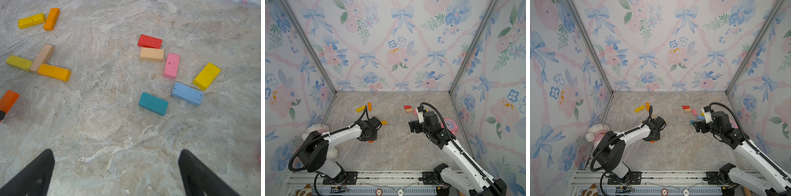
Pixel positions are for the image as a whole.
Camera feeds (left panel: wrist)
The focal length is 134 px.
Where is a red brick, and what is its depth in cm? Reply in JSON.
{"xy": [150, 41], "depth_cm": 37.2}
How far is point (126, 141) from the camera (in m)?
0.288
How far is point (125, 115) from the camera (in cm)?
31.0
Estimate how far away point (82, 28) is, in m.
0.437
